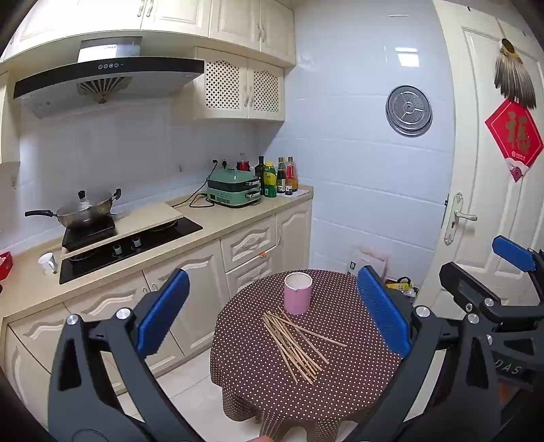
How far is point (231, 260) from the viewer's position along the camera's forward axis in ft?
3.442

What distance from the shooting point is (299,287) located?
0.608 meters

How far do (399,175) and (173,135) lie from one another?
141.4 centimetres

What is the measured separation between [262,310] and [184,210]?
2.732 ft

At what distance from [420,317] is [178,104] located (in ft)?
4.402

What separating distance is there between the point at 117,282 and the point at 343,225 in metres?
1.366

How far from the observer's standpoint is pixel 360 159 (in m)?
1.202

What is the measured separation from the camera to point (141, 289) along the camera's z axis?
27.01 inches

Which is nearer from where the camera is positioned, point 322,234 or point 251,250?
point 251,250

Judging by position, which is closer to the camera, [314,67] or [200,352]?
[200,352]

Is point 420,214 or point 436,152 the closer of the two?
point 436,152

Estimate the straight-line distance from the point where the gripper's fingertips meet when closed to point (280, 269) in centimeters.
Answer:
134.1

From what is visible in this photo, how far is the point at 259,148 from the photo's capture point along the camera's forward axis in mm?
1730

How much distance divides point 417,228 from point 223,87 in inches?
55.91

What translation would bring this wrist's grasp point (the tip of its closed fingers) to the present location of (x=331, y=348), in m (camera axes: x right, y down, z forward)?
(0.152, 0.325, 0.315)

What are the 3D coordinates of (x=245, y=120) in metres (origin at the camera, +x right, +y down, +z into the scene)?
(-0.200, -0.657, 1.438)

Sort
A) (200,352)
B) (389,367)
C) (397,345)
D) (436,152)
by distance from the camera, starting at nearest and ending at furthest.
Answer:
(397,345), (389,367), (436,152), (200,352)

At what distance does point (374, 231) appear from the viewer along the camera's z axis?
126.3 centimetres

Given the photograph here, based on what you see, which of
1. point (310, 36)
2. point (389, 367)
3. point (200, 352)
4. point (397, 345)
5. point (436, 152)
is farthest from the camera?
point (310, 36)

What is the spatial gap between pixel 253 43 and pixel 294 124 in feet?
2.195

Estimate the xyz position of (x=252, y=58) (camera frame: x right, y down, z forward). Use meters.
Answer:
(-0.134, -0.992, 1.110)

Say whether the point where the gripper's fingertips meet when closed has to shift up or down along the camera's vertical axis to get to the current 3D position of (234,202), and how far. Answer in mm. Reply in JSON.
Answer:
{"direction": "up", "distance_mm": 82}

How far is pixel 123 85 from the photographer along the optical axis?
67.0 centimetres

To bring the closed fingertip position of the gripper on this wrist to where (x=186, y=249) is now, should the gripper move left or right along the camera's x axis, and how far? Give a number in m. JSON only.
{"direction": "left", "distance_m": 0.363}

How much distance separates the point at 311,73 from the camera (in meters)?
1.223

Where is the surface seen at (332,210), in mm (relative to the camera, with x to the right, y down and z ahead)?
(418, 2, 1441)

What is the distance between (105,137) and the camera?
852 millimetres
